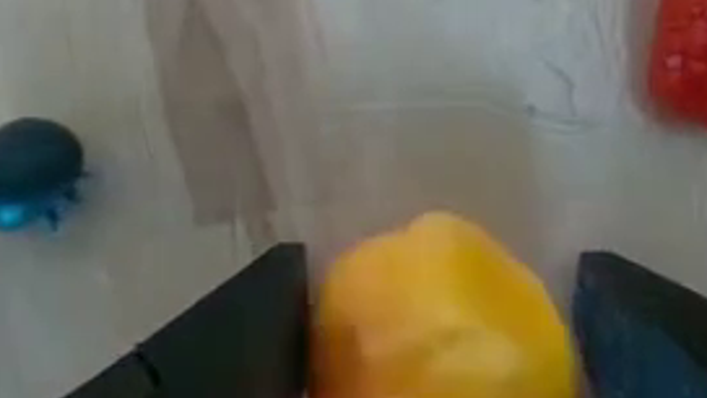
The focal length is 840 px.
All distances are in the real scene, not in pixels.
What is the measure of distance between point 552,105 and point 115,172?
0.058 metres

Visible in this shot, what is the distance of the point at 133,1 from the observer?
4.37 inches

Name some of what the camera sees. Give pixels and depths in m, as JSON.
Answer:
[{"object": "yellow-orange fruit", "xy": [440, 362], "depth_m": 0.090}, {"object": "blueberry", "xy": [24, 172], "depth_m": 0.103}]

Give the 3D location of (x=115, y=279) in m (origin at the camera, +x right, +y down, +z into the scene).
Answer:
(-0.031, 0.010, 0.113)

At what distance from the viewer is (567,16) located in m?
0.107

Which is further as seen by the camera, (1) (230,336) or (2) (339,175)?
(2) (339,175)

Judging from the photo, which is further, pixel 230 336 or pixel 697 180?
pixel 697 180

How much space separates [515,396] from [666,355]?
1.7 centimetres

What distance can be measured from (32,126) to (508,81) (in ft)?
0.201

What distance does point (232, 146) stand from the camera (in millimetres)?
111

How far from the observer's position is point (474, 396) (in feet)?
0.296

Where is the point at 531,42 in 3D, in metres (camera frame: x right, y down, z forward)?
(0.023, -0.020, 0.108)

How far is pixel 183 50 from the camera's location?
0.364 feet

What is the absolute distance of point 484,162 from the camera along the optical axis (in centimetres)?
10.9

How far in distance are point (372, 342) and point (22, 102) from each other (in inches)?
2.28

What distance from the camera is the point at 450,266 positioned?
3.69 inches

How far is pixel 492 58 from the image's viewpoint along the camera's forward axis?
10.8 centimetres
